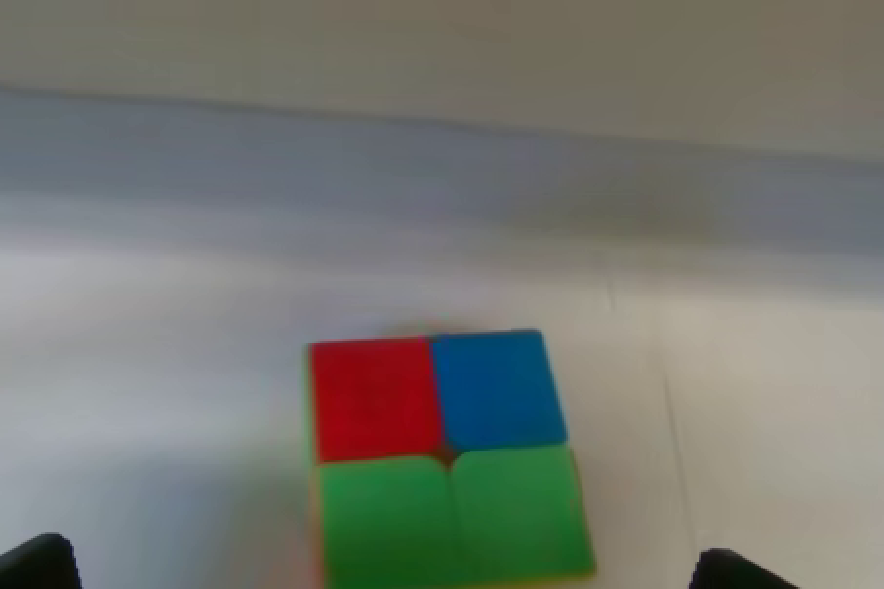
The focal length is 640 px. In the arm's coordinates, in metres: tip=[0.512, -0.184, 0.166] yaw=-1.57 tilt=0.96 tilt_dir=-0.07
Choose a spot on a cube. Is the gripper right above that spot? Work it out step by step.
Cube: pixel (445, 465)
Where the gripper would land: (373, 571)
Error right in the picture ≈ 0.014 m
Error up in the picture ≈ 0.020 m
Picture right, in the arm's axes = (cos(yaw), sin(yaw)) = (cos(-1.57), sin(-1.57)) = (0.001, -1.000)
Picture up, in the arm's axes = (-sin(yaw), cos(yaw)) = (1.000, 0.001)
Move = error right · picture right + error up · picture up = 0.014 · (0.001, -1.000) + 0.020 · (1.000, 0.001) = (0.020, -0.014) m
Target = tip + move = (0.512, -0.184) + (0.020, -0.014) = (0.532, -0.198) m
Length of the move = √(0.020² + (-0.014)²) = 0.024 m
Lined up (within 0.02 m)? 0.024 ≥ 0.02, so no
